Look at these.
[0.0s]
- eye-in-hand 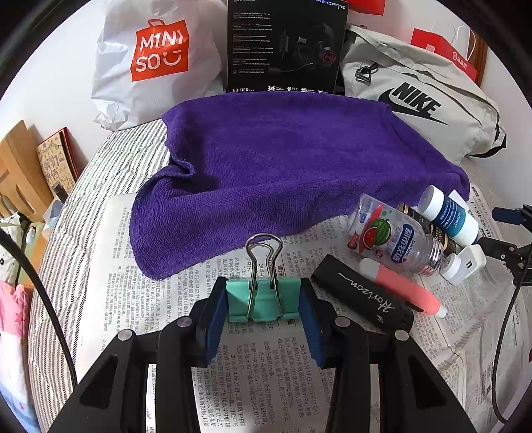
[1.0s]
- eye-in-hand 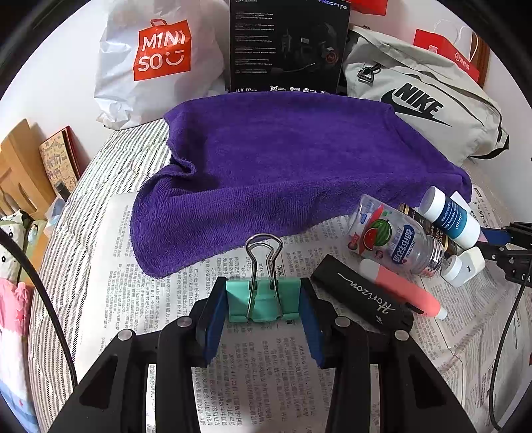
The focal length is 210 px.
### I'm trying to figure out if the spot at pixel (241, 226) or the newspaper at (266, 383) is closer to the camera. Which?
the newspaper at (266, 383)

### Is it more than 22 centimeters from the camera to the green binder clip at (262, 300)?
no

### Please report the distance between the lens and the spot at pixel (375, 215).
~12.0 centimeters

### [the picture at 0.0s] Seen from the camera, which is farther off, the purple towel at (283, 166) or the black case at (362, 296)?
the purple towel

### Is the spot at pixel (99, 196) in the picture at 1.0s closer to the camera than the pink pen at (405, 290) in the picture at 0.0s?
no

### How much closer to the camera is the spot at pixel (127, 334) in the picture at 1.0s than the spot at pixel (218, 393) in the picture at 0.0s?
2.3 centimeters

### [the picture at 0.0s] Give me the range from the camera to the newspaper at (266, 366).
~9.5 centimeters

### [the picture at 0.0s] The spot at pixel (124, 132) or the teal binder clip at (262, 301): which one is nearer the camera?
the teal binder clip at (262, 301)

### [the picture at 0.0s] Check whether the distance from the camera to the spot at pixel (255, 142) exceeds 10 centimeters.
yes

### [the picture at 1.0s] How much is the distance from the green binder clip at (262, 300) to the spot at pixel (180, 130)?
~17.7 centimeters

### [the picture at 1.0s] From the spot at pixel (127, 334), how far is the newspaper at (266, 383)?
~7.5 centimeters

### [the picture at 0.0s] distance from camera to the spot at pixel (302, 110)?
~26.2 centimeters

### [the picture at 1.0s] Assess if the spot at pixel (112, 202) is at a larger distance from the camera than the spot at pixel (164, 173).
yes

